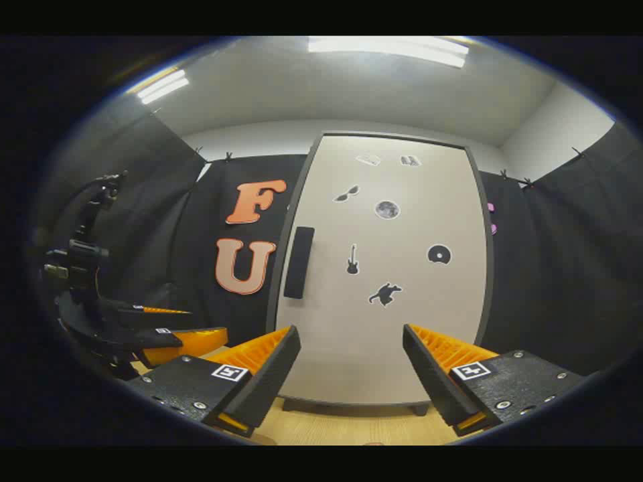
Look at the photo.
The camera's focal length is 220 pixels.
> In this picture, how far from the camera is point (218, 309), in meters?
0.904 m
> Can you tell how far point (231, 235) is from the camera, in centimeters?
99.6 cm
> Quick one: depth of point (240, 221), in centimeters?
101.5 cm
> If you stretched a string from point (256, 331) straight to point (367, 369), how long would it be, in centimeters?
70.3 cm
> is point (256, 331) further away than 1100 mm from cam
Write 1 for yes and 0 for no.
0
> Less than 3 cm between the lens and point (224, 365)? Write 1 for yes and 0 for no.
0
